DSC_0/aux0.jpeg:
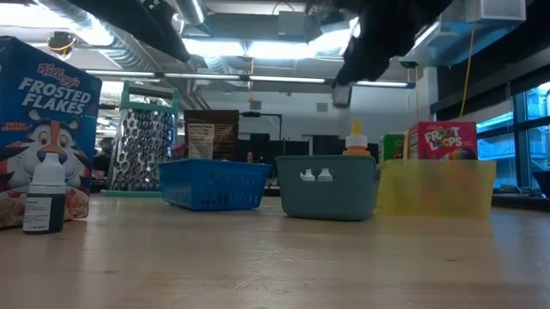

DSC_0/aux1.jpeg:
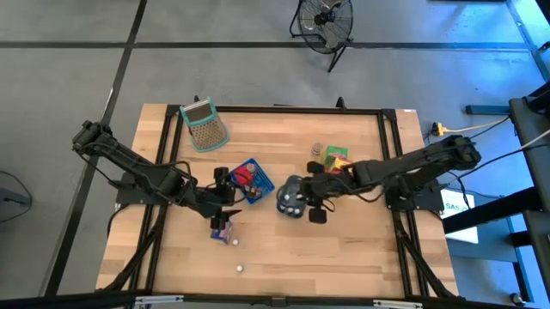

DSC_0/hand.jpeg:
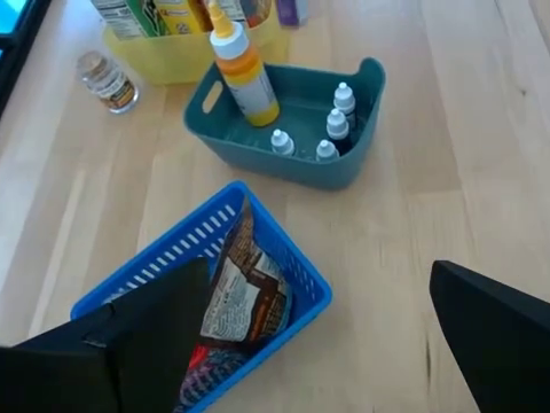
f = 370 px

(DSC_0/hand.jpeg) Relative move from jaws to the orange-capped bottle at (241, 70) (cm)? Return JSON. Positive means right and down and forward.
{"right_cm": -4.6, "down_cm": -5.9, "forward_cm": 22.5}
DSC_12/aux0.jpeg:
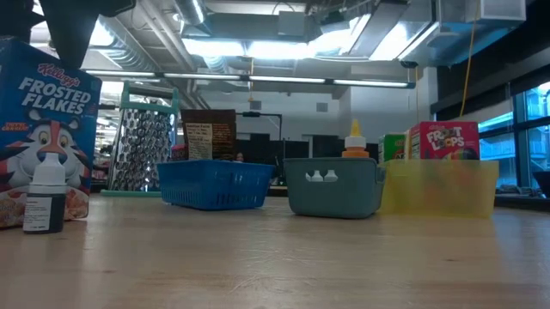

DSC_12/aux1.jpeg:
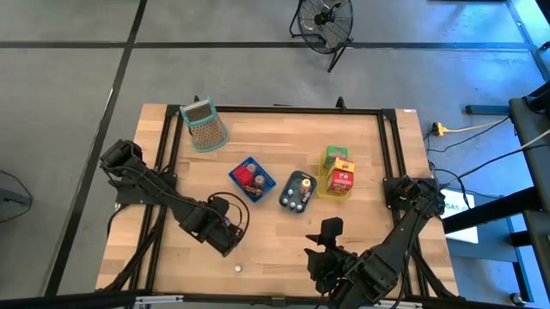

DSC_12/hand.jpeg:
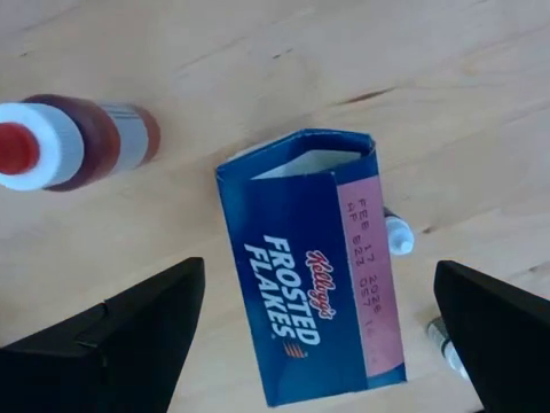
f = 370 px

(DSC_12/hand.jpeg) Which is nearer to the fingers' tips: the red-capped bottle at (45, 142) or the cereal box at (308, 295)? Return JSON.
{"result": "cereal box"}
